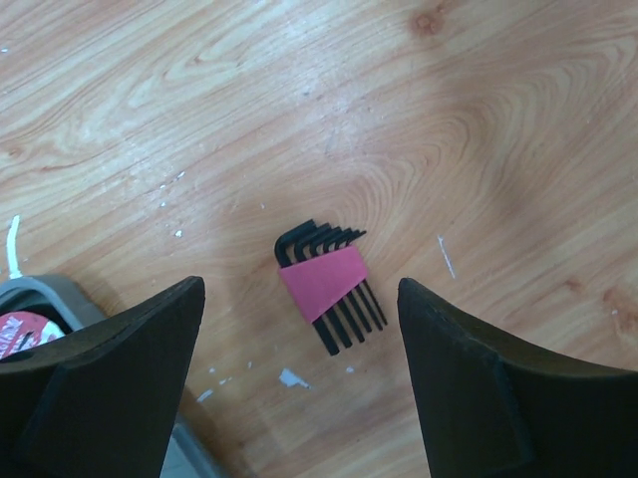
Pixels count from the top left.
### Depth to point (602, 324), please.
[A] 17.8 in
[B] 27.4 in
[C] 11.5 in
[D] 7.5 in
D

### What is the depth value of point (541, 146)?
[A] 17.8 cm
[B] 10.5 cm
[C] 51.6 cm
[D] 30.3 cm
A

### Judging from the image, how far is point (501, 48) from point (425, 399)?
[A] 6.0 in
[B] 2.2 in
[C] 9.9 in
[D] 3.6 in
A

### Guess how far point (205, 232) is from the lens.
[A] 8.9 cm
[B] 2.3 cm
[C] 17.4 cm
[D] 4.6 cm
C

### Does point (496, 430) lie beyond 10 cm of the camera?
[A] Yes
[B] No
B

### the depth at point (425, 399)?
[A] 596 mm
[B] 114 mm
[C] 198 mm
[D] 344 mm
B

